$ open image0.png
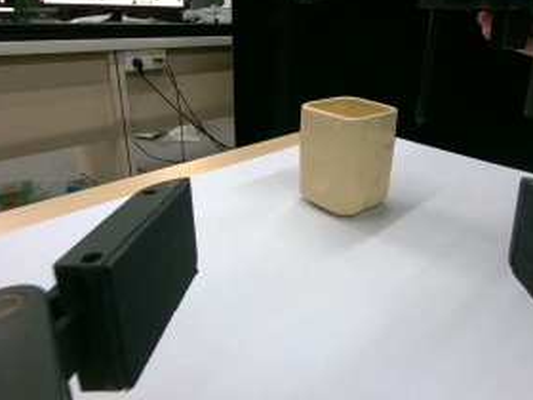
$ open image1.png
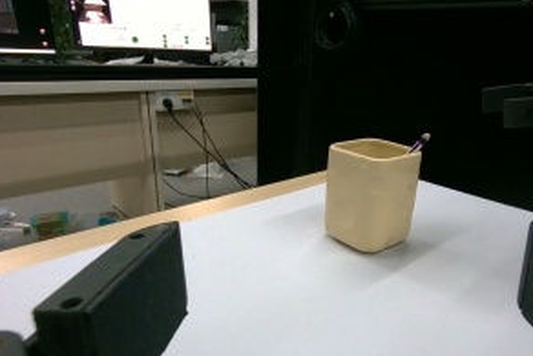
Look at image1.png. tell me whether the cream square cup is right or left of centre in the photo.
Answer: right
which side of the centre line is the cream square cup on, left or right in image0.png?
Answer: right
